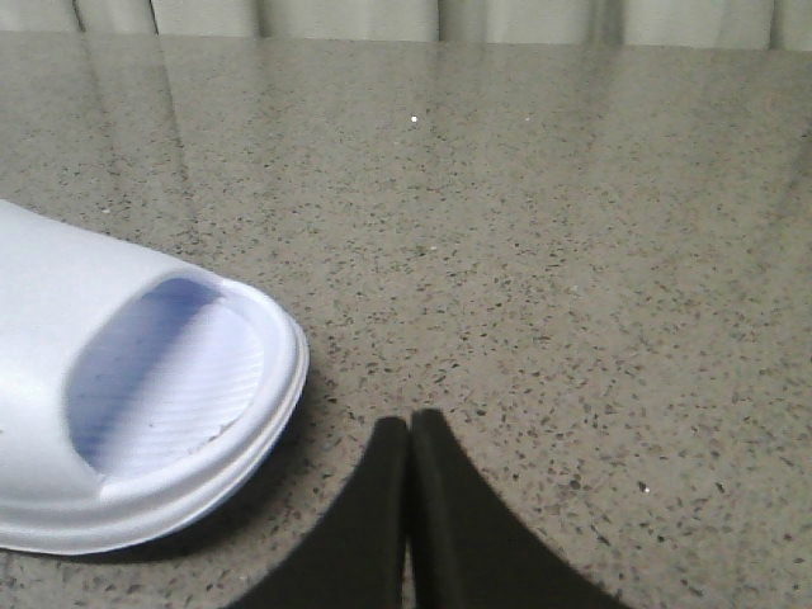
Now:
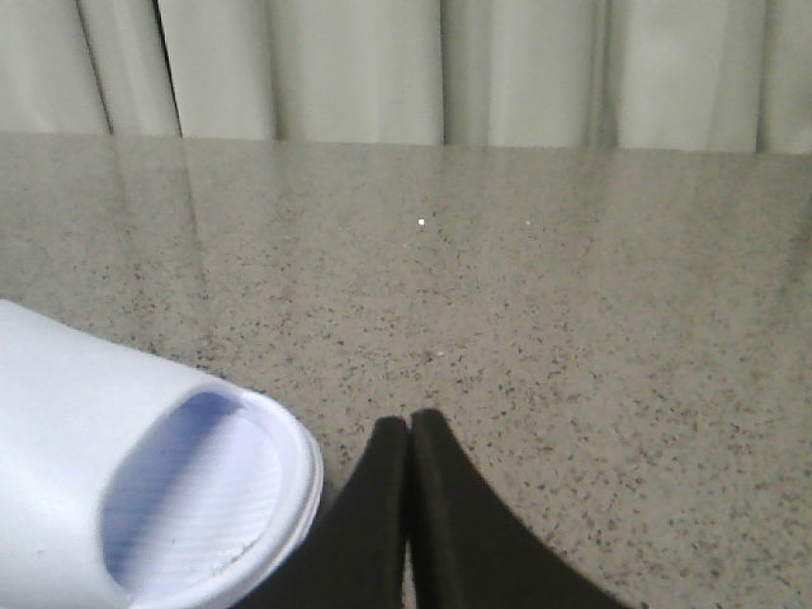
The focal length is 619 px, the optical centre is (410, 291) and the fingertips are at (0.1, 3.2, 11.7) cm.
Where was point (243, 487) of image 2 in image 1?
[224, 373]
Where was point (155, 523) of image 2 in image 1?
[131, 409]
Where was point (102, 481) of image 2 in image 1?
[67, 362]
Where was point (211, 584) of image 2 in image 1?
[188, 462]
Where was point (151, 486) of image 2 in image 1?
[126, 374]
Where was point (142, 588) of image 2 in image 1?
[116, 468]
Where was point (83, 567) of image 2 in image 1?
[49, 446]
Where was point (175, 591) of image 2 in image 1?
[151, 471]
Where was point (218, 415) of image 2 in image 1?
[198, 304]
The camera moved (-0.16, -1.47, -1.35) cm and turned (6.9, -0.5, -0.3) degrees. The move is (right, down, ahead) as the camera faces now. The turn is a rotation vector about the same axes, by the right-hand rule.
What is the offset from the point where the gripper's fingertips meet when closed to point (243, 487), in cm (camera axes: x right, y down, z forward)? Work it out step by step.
In image 1: (224, 373)
Lens distortion: small
Corrected for the turn = (224, 373) rotated by (-6.9, 0.5, 0.3) degrees = (225, 449)
Parallax in y = 449 - 487 = -38 px
Pixels from centre = 449 - 291 = 158 px
Depth = (focal length × move down - pixels from centre × move ahead) / parallax = (619 × (-1.47) - 158 × (-1.35)) / (-38) = (-909.93 - (-213.3)) / (-38) = -696.63 / (-38) = 18.3 cm
Right of the camera = (x - centre x) × depth / focal length = (243 - 410) × 18.3 / 619 = -4.9 cm
Down from the camera = (y - centre y) × depth / focal length = (487 - 291) × 18.3 / 619 = 5.8 cm
Offset = (right, down, depth) - fingertips = (-4.9, 5.8, 18.3) - (0.1, 3.2, 11.7) = (-5.0, 2.6, 6.6) cm
Would the fingertips close on that exact spot? no
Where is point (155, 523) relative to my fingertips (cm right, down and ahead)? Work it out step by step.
In image 1: (131, 409)
Lens distortion: small
Corrected for the turn = (131, 409) rotated by (-6.9, 0.5, 0.3) degrees = (128, 486)
Parallax in y = 486 - 523 = -37 px
Pixels from centre = 486 - 291 = 195 px
Depth = (focal length × move down - pixels from centre × move ahead) / parallax = (619 × (-1.47) - 195 × (-1.35)) / (-37) = (-909.93 - (-263.25)) / (-37) = -646.68 / (-37) = 17.5 cm
Right of the camera = (x - centre x) × depth / focal length = (155 - 410) × 17.5 / 619 = -7.2 cm
Down from the camera = (y - centre y) × depth / focal length = (523 - 291) × 17.5 / 619 = 6.6 cm
Offset = (right, down, depth) - fingertips = (-7.2, 6.6, 17.5) - (0.1, 3.2, 11.7) = (-7.3, 3.4, 5.8) cm
Would the fingertips close on that exact spot? no
